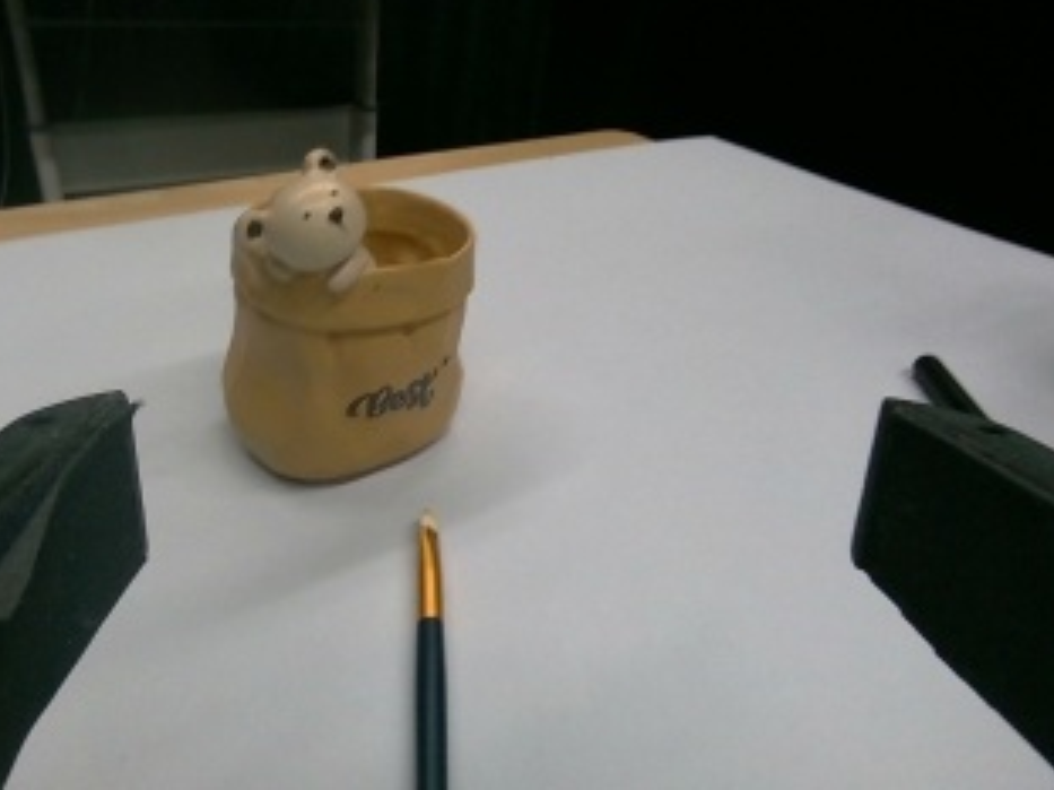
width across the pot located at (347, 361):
7.2 cm
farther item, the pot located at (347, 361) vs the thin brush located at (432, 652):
the pot
